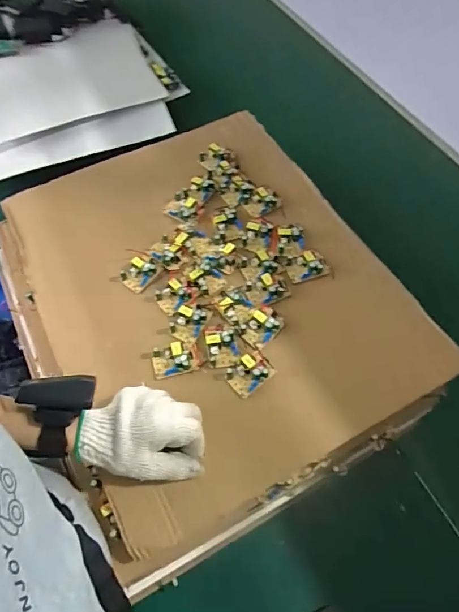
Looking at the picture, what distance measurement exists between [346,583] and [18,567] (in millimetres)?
396

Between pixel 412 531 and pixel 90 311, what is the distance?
47.3 cm

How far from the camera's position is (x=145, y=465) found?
1.439ft

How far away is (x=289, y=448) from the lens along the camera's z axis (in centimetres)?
48.1

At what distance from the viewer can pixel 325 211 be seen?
2.006ft

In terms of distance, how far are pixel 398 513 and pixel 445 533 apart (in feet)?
0.170

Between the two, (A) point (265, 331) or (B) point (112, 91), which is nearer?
(A) point (265, 331)

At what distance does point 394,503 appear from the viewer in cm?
55.9

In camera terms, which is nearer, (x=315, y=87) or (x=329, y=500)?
(x=329, y=500)

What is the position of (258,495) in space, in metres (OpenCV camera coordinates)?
(0.029, 0.193, 0.469)

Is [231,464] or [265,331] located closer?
[231,464]

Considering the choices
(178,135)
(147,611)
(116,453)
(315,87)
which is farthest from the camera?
(315,87)

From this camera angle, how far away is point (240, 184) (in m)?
0.633

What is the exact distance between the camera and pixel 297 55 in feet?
3.955

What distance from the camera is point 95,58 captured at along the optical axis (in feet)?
2.809

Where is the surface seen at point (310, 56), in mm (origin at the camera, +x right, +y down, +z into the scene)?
(218, -677, 1199)

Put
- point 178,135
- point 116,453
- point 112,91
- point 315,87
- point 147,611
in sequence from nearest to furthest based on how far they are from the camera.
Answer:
point 116,453 → point 147,611 → point 178,135 → point 112,91 → point 315,87

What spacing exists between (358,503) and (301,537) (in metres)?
0.080

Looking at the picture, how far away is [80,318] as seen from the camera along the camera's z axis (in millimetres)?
576

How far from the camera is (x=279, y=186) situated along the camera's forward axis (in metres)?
0.647

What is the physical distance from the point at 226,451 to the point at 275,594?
17.9 centimetres

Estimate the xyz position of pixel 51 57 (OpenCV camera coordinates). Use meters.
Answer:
(-0.344, -0.480, 0.836)

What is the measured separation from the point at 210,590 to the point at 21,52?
92.1cm
